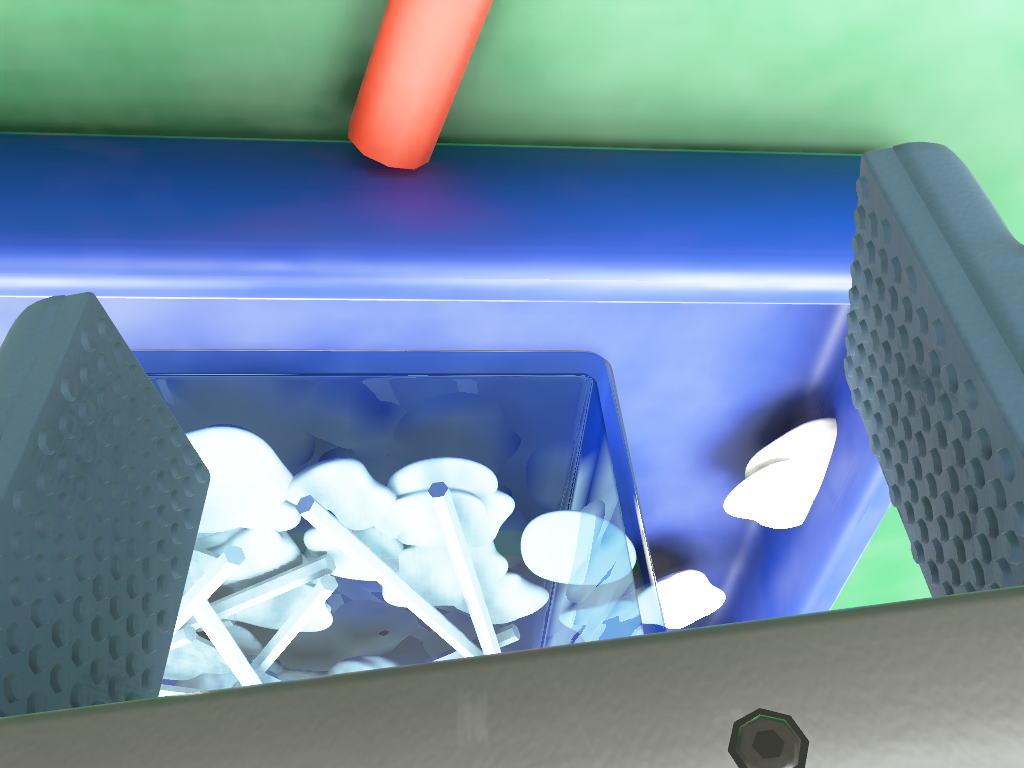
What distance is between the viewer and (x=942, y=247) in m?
0.098

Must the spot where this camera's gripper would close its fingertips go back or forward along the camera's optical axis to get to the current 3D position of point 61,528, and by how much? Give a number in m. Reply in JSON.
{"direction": "back", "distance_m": 0.023}

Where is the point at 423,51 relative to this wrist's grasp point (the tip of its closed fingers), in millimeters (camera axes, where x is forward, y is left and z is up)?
(67, 15, 61)

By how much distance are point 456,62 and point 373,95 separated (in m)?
0.020

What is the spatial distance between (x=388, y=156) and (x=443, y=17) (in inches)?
1.35

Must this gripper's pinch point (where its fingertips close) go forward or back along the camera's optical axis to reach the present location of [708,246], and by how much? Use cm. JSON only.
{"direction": "forward", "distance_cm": 7.9}

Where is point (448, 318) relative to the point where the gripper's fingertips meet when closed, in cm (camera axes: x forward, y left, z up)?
(13.3, 1.4, 1.1)

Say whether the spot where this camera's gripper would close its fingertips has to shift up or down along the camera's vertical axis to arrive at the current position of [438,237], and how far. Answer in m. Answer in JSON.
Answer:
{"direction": "up", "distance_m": 0.024}

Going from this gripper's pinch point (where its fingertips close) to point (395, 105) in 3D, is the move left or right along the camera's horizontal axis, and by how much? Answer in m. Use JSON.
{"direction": "left", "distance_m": 0.022}

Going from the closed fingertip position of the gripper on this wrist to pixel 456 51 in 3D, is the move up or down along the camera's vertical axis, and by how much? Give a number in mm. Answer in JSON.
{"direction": "up", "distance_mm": 62}

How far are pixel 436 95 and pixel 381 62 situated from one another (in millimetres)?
13

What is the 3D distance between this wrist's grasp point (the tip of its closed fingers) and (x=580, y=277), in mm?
78

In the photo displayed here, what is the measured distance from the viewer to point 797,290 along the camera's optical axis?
0.212 m

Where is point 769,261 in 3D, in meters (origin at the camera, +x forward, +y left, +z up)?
(0.210, -0.056, 0.026)

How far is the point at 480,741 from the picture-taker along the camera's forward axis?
0.209 ft

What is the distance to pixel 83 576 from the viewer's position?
0.362ft

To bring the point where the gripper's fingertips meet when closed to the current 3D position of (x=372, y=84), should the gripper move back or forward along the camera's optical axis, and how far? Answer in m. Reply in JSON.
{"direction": "forward", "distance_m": 0.077}

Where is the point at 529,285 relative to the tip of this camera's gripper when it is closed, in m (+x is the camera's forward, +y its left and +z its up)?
(0.074, -0.007, 0.014)

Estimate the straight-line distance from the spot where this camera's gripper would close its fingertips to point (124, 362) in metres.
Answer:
0.048

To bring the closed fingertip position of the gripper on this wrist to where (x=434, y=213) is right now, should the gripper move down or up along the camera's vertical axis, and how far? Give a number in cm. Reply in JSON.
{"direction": "up", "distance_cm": 3.0}
